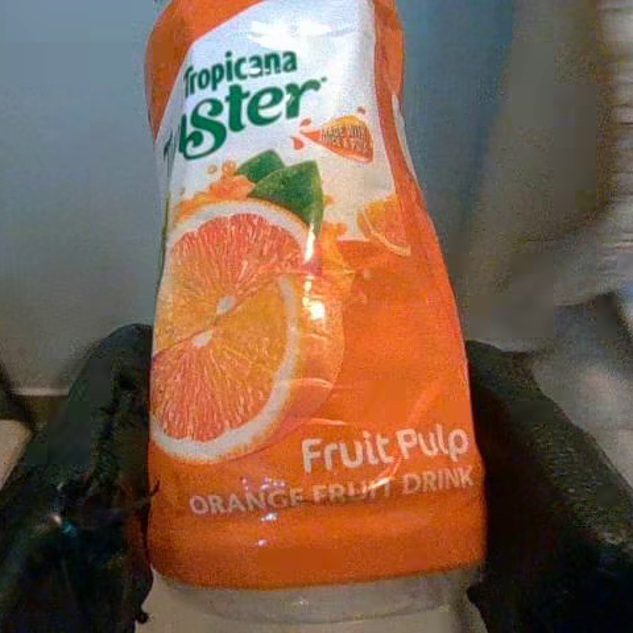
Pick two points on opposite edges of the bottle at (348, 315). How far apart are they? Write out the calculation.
Real span ≈ 4.2 cm
Endpoints: (154, 317), (458, 315)
Apparent span = √((458 − 154)² + (317 − 315)²) = 304 px
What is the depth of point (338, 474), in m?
0.061
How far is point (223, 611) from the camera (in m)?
0.065
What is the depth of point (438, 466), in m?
0.063
